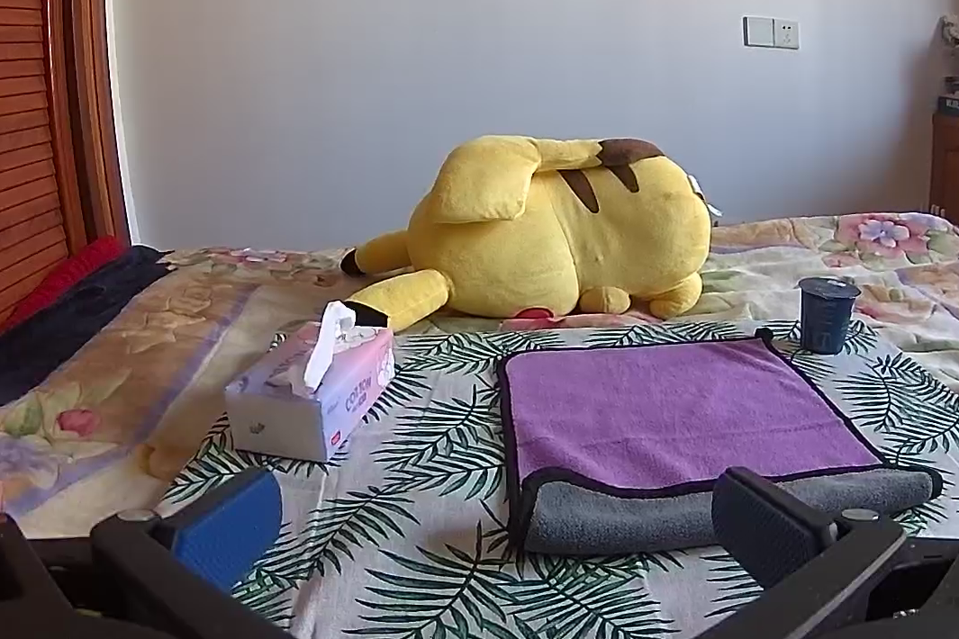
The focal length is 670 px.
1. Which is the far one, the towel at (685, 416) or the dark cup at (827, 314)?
The dark cup is the farther one.
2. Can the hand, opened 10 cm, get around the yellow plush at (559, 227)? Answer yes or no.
No.
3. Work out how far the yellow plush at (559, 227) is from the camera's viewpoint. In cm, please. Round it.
The camera is 81 cm from the yellow plush at (559, 227).
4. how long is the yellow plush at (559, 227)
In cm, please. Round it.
Around 38 cm long.
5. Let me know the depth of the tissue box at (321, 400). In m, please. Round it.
Depth: 0.47 m.
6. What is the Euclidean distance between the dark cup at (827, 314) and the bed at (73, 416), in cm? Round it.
I'd say 74 cm.
